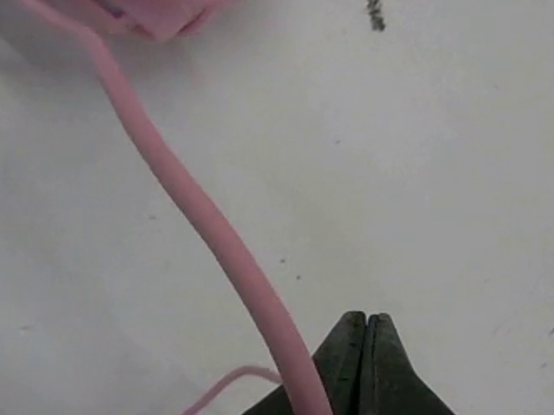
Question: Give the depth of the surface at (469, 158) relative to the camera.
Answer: Seen from the camera, the surface at (469, 158) lies at a depth of 45.7 cm.

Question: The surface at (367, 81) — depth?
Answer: The surface at (367, 81) sits 41.8 cm from the camera.

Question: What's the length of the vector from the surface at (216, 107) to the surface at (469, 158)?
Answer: The real-world distance between the surface at (216, 107) and the surface at (469, 158) is approximately 18.8 cm.

